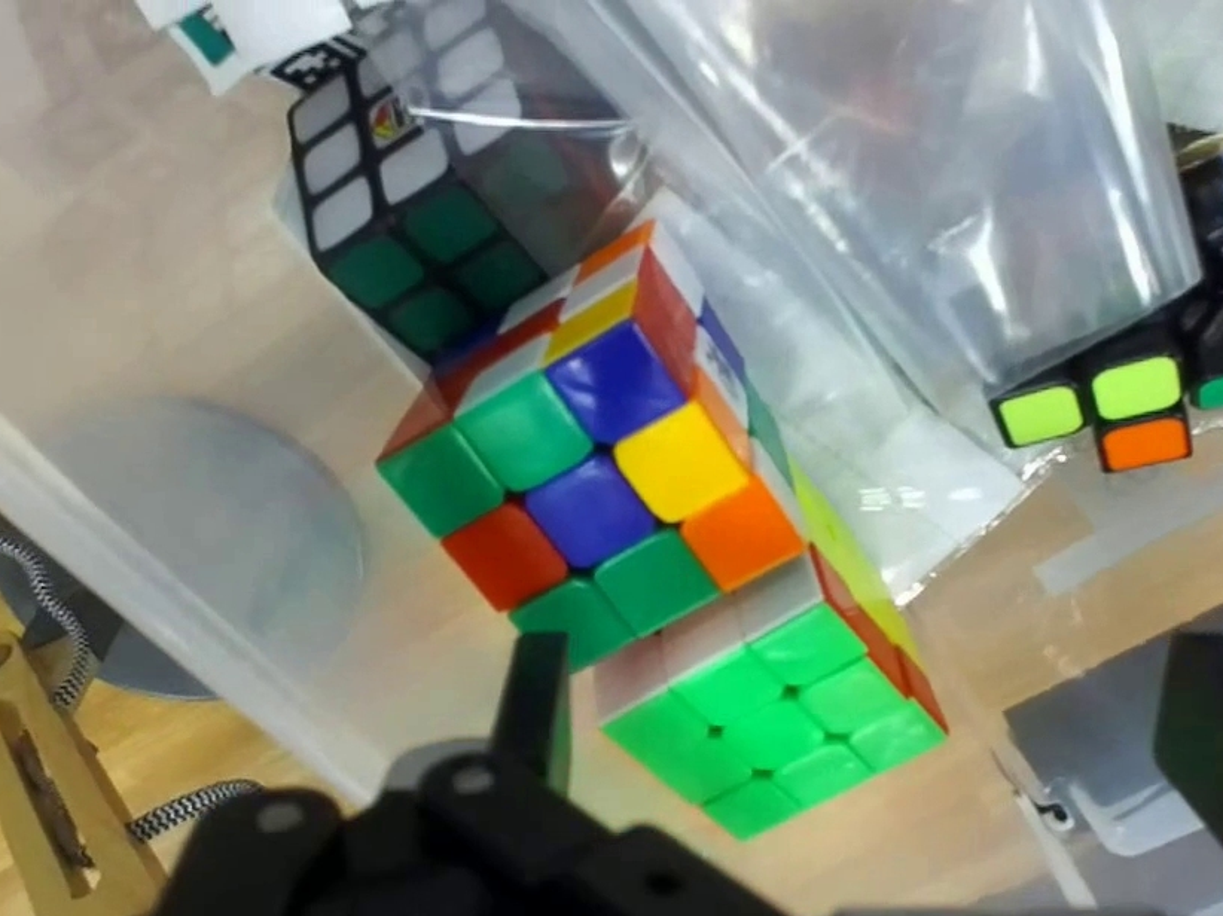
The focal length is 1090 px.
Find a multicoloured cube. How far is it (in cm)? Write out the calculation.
Location: (453, 205)
Endpoints: (335, 286), (567, 62)
Size in the image = sqrt((567 - 335)^2 + (286 - 62)^2) = 322 px
Physical size: about 6.4 cm
Depth = focal length * physical size / size in the image = 1090 * 6.4 / 322 = 21.7 cm
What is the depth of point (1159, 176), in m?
0.187
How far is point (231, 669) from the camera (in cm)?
14.2
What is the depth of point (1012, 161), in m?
0.198
